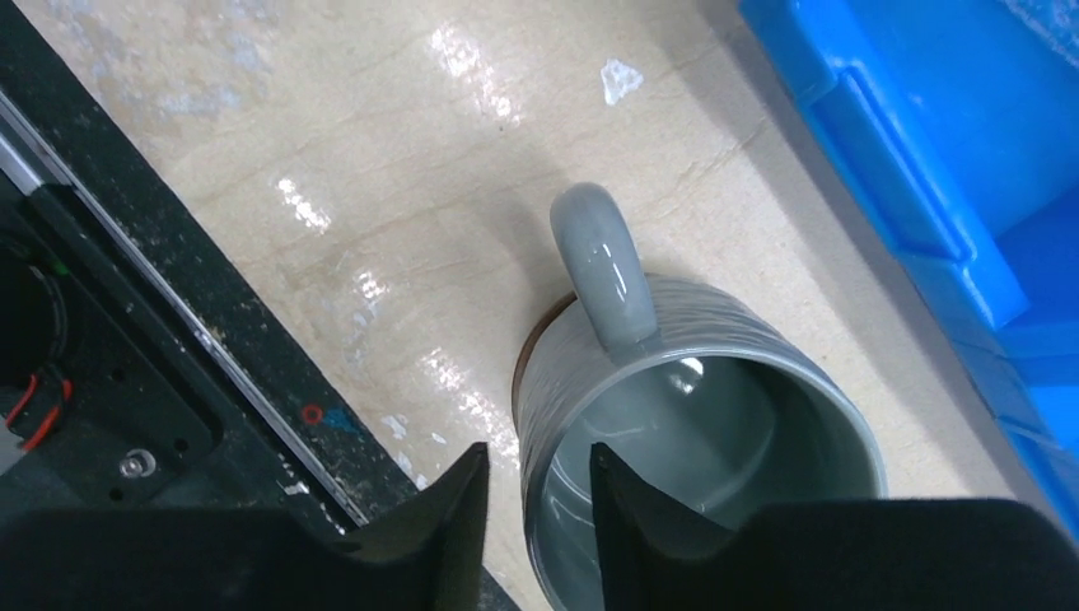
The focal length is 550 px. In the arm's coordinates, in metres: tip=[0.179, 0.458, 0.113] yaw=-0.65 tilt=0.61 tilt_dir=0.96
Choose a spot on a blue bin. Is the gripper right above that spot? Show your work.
Blue bin: pixel (934, 83)
Spot straight below the gripper: (540, 448)
Gap right in the image ≈ 0.156 m
Gap up in the image ≈ 0.117 m
Image right, in the arm's axes = (cos(yaw), sin(yaw)) = (cos(-0.65), sin(-0.65)) = (0.796, -0.605)
Image up, in the arm's axes = (-sin(yaw), cos(yaw)) = (0.605, 0.796)
Move = gap right × image right + gap up × image up = 0.156 × (0.796, -0.605) + 0.117 × (0.605, 0.796) = (0.195, -0.001) m
New position = tip + move = (0.179, 0.458) + (0.195, -0.001) = (0.374, 0.457) m
Length of the move = √(0.195² + (-0.001)²) = 0.195 m
Lined up (within 0.02 m)? 0.195 ≥ 0.02, so no
